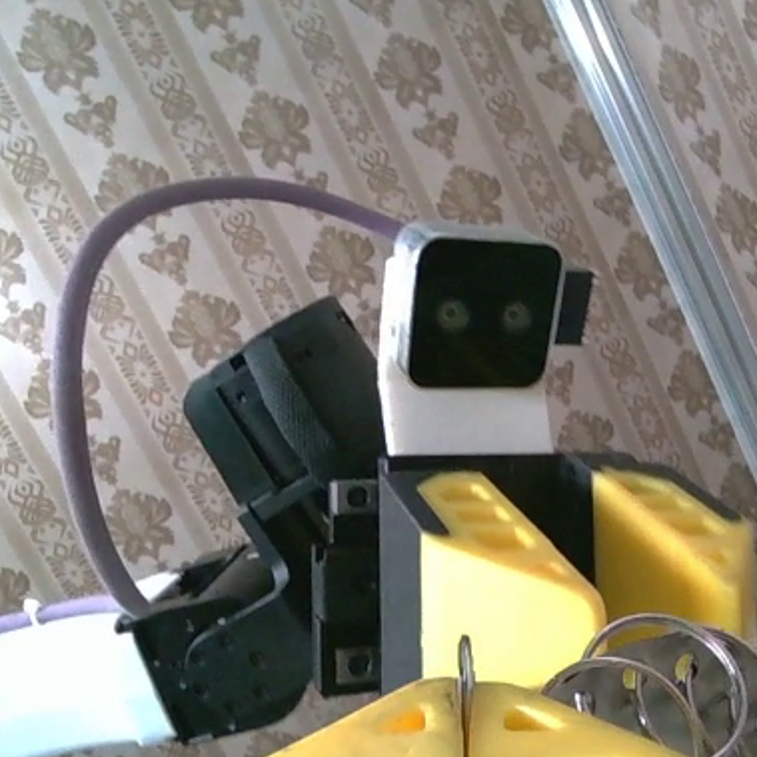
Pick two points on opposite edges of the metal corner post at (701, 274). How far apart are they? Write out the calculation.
Real span ≈ 5.5 cm
Opposite edges: (671, 288), (722, 266)
Span in pixels = √((722 − 671)² + (288 − 266)²) = 56 px
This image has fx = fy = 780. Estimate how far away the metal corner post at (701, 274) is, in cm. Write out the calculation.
Distance = focal length × real span ÷ span in pixels = 780 × 5.5 ÷ 56 = 76.6 cm
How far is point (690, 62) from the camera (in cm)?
68.5
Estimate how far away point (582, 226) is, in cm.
79.8
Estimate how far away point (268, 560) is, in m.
0.289
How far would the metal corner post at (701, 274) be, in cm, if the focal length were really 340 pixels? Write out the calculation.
Distance = focal length × real span ÷ span in pixels = 340 × 5.5 ÷ 56 = 33.4 cm
